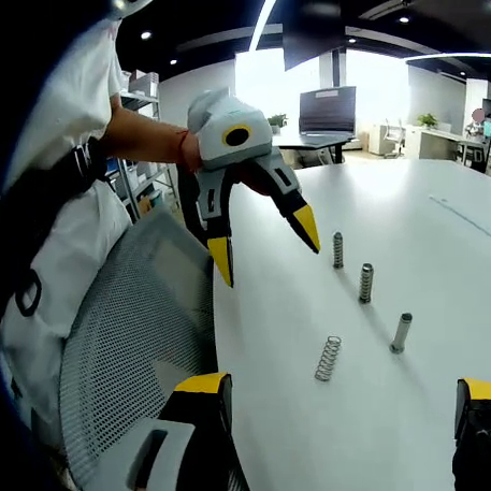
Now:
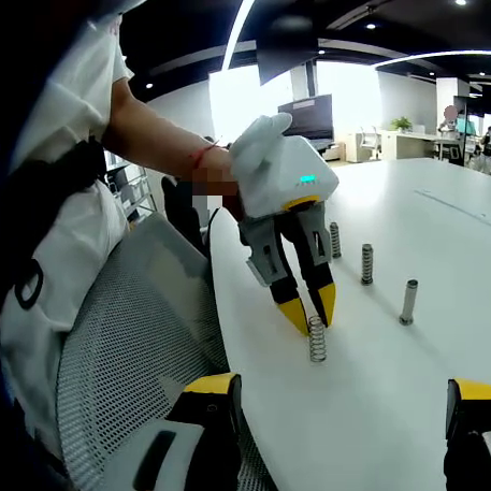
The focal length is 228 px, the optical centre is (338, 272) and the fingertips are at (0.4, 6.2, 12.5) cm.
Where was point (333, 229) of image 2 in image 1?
[337, 240]
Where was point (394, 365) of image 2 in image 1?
[379, 394]
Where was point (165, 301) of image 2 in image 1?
[166, 291]
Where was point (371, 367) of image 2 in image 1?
[356, 393]
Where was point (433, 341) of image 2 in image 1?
[422, 373]
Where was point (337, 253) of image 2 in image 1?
[339, 263]
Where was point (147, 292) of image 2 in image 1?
[147, 286]
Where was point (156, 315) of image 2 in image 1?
[155, 307]
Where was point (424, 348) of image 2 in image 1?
[413, 381]
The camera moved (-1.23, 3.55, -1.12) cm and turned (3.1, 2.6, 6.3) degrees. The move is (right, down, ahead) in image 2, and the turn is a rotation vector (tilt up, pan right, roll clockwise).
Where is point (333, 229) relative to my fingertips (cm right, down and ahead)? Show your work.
Same point in image 1: (337, 240)
Lens distortion: small
Corrected for the turn = (337, 240) rotated by (-3.1, -2.6, -6.3) degrees = (324, 253)
Disparity in y = 253 - 229 = 24 px
Pixels from centre = 253 - 272 = -19 px
Depth = (focal length * move down - pixels from centre * move ahead) / disparity = (228 * 3.55 - (-19) * (-1.12)) / 24 = (809.4 - 21.28) / 24 = 788.12 / 24 = 32.8 cm
Right of the camera = (x - centre x) * depth / focal length = (333 - 338) * 32.8 / 228 = -0.7 cm
Down from the camera = (y - centre y) * depth / focal length = (229 - 272) * 32.8 / 228 = -6.2 cm
Offset = (right, down, depth) - fingertips = (-0.7, -6.2, 32.8) - (0.4, 6.2, 12.5) = (-1.1, -12.4, 20.3) cm
Would the fingertips close on that exact spot? no
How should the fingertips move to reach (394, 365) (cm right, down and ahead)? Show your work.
Same point in image 1: (379, 394)
Lens distortion: too large to triangulate
Depth ~ 20.8 cm
Right of the camera ~ 5.6 cm
Down from the camera ~ 9.3 cm
Offset = (right, down, depth) - fingertips = (5.6, 9.3, 20.8) - (0.4, 6.2, 12.5) = (5.2, 3.1, 8.3) cm
Would the fingertips close on that exact spot? no
